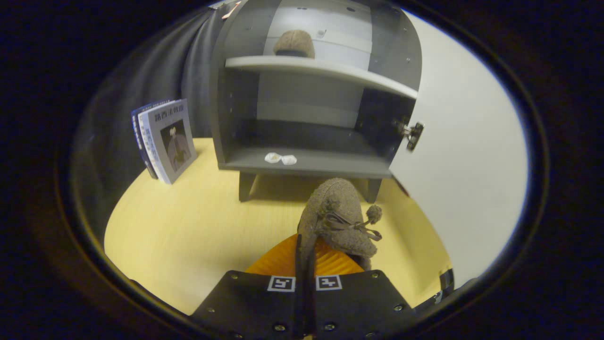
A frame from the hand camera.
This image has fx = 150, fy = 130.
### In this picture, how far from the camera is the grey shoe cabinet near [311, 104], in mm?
447 millimetres

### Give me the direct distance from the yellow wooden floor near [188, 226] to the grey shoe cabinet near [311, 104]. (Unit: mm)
515 millimetres

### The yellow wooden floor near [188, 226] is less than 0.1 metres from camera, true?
no

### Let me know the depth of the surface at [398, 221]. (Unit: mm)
344 millimetres

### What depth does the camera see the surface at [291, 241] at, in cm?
12.7 centimetres

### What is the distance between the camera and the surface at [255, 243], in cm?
25.6 centimetres

